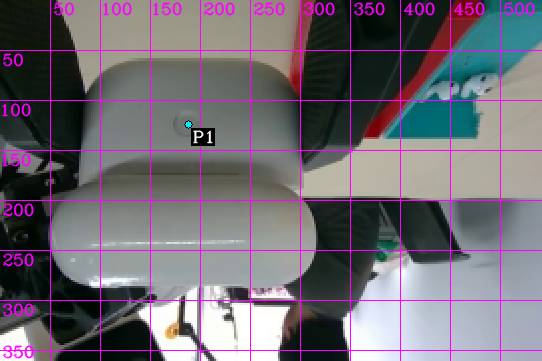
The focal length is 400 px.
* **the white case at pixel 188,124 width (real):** 5.0 cm
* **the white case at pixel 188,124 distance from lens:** 8.4 cm
